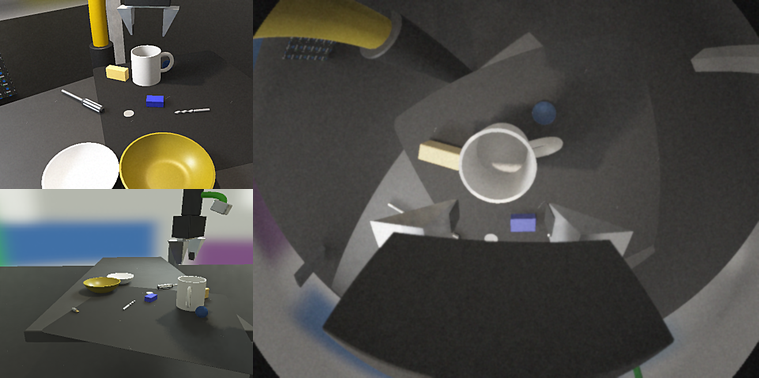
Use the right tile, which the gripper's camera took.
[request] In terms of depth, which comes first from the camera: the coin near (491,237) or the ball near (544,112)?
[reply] the ball
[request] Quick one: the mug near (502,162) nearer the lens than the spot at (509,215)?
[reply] yes
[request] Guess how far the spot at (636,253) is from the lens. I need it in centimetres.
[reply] 33.6cm
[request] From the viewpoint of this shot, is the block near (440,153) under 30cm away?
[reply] yes
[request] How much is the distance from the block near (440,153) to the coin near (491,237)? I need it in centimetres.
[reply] 17.1cm
